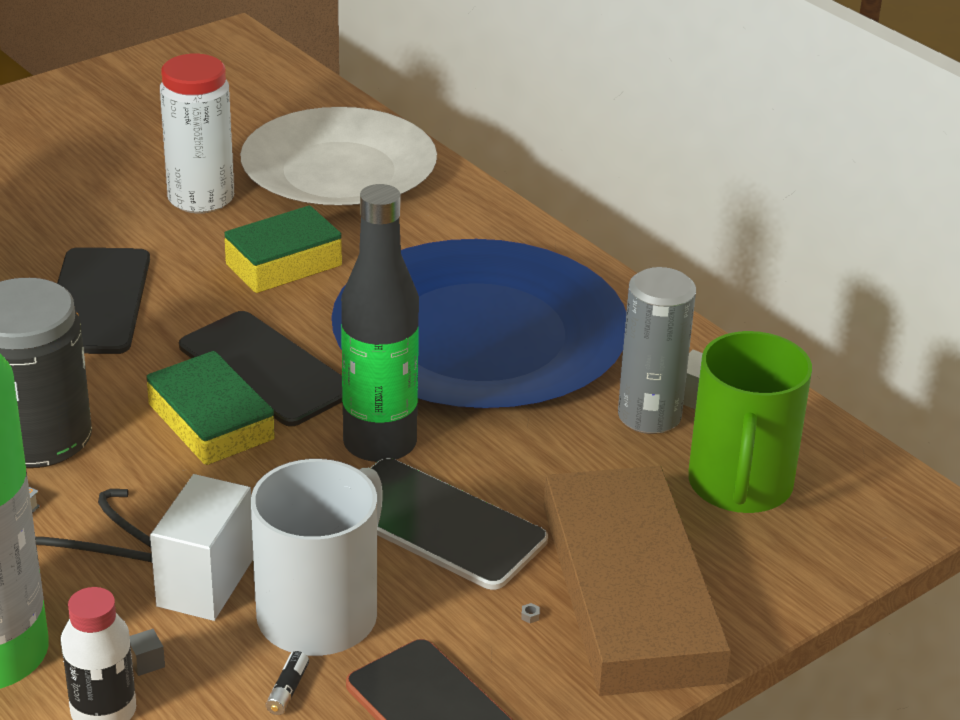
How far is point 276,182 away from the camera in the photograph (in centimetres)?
190.7

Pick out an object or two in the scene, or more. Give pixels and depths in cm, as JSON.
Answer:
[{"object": "can", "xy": [656, 349], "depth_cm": 156.5}, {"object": "mug", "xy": [749, 425], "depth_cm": 147.1}]

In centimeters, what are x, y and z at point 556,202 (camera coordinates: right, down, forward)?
(8.2, -16.9, 211.7)

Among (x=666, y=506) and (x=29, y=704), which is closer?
(x=29, y=704)

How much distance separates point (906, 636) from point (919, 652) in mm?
19

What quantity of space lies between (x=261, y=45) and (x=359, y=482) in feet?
2.93

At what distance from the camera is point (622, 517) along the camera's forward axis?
1480mm

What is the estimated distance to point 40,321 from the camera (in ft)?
4.91

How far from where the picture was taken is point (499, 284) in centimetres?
178.6

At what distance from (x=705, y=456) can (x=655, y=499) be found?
0.202 feet

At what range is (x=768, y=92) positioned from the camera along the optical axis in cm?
179.5

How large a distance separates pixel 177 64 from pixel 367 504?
59.6cm

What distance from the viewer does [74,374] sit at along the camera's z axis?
60.25 inches

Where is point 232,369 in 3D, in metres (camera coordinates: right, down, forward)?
(-0.204, 0.008, 1.623)

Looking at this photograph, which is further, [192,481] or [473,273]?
[473,273]

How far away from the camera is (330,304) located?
5.771ft

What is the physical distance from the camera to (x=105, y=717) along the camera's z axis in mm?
1327
